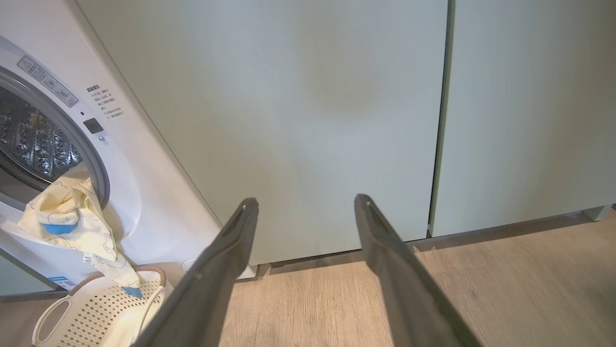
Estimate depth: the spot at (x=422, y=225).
Roughly 490mm from the viewpoint.
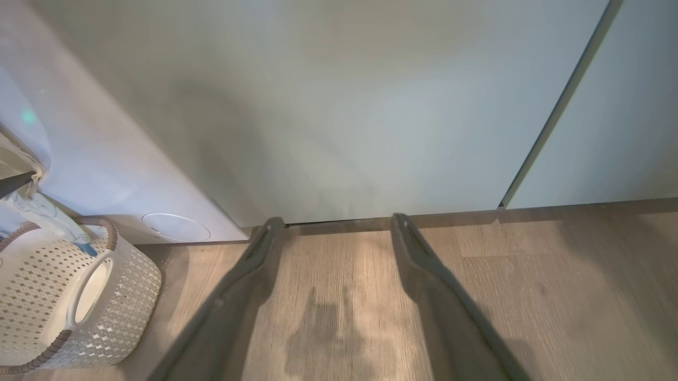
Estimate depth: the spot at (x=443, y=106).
Roughly 240mm from the viewpoint.
